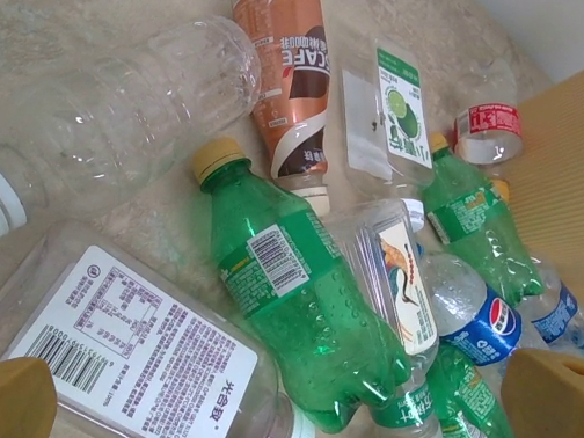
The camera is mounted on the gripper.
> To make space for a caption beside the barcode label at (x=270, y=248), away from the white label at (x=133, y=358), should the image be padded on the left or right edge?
right
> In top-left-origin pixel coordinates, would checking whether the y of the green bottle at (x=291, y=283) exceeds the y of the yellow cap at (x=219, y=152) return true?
yes
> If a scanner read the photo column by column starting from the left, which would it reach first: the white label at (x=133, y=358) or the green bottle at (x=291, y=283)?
the white label
